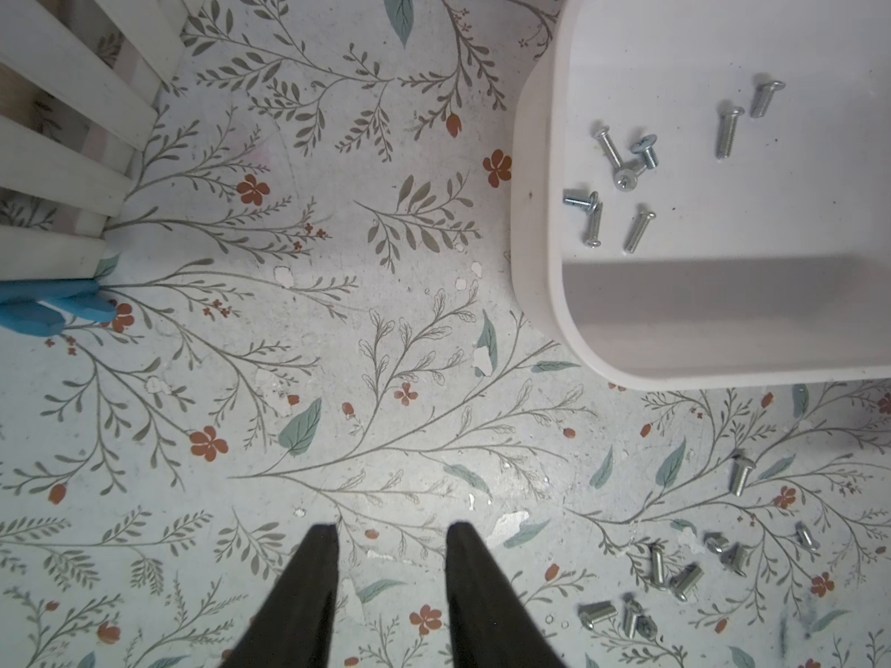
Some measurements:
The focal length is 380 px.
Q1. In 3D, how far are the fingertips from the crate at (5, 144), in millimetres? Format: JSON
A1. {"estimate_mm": 160}

